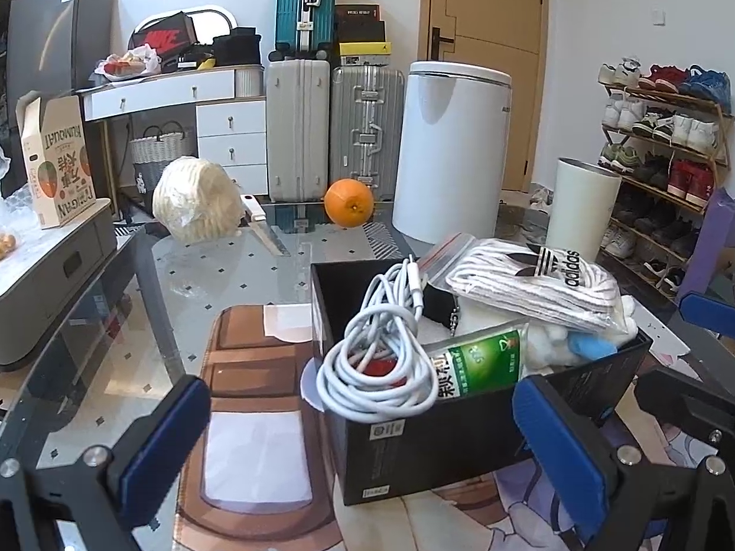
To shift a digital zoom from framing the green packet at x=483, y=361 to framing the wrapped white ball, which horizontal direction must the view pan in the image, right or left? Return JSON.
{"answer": "left"}
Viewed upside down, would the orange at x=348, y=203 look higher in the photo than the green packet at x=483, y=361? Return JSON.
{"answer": "no"}
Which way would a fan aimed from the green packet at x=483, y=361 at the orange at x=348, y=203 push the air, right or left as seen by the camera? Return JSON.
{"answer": "left"}
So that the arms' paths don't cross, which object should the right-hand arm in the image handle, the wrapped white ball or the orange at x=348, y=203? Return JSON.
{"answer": "the orange"}
